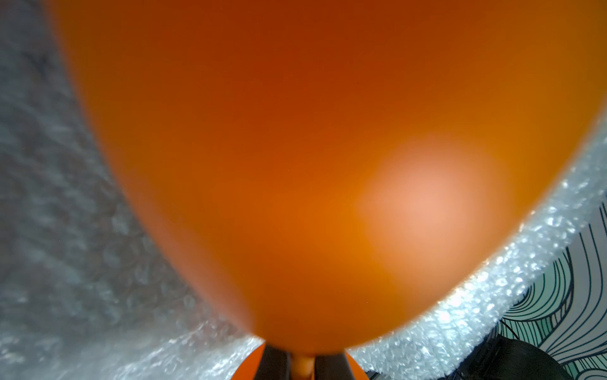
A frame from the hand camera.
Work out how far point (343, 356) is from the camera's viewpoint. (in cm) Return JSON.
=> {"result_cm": 6.7}
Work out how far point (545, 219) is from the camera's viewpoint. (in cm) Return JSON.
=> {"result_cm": 11.7}
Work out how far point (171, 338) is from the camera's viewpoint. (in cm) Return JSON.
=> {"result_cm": 8.5}
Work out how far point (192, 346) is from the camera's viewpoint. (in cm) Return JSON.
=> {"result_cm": 9.2}
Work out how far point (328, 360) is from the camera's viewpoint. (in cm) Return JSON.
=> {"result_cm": 6.5}
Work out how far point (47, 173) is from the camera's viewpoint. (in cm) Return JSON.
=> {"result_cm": 5.0}
